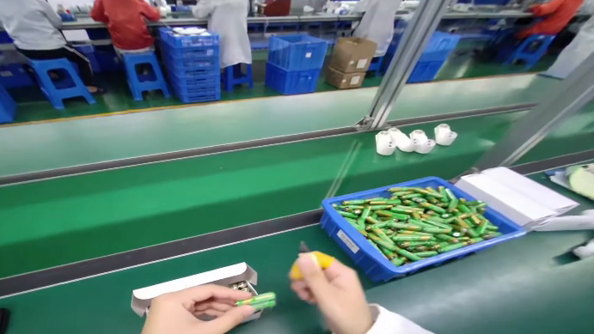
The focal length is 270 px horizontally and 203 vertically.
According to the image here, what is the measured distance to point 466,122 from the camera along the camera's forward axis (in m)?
1.02

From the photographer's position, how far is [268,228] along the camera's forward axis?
17.79 inches

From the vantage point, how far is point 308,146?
0.88 meters

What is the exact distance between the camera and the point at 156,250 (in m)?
0.36

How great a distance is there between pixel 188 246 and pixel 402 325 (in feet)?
1.02

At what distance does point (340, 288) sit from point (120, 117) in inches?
34.32

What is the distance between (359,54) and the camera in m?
3.80

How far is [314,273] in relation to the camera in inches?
9.81

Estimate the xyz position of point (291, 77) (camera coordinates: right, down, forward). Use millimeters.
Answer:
(-108, -1208, 3384)

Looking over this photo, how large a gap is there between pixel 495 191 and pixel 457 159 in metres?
0.42

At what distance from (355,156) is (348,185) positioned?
7.65 inches

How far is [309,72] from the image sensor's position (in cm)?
336.0

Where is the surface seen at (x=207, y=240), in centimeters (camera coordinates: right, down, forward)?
(-14.3, 15.4, 39.9)

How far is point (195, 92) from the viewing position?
302.0 centimetres

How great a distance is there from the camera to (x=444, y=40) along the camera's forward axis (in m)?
4.16

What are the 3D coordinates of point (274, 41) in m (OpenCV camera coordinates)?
(-0.274, -1.568, 3.208)
